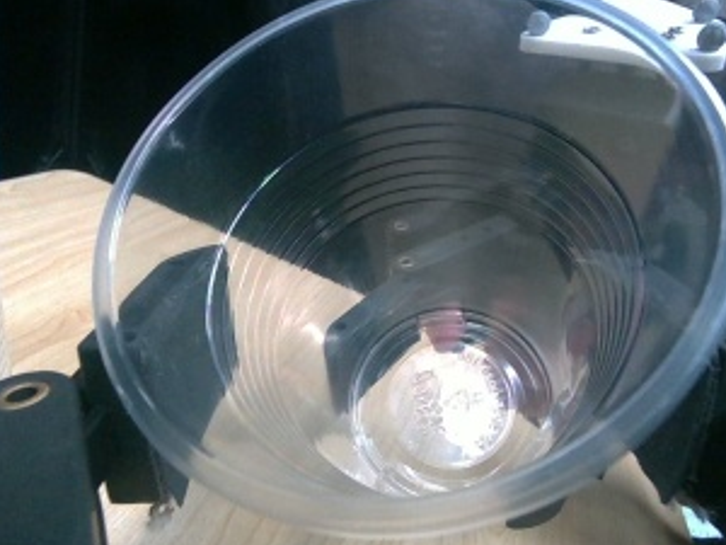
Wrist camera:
### please estimate depth for the surface at (364, 8)
(in m)
approx. 0.097 meters

### Looking at this photo, what's the depth of the surface at (504, 211) in m?
approx. 0.135 meters

### Work out how far the surface at (504, 211) is from the surface at (231, 27). (in m)
approx. 1.294 meters

### Depth check: which is nearer the camera, the surface at (1, 483) or the surface at (64, 35)?
the surface at (1, 483)

### How far is it from the surface at (463, 255) over to the surface at (44, 403) in m?
approx. 0.112 meters

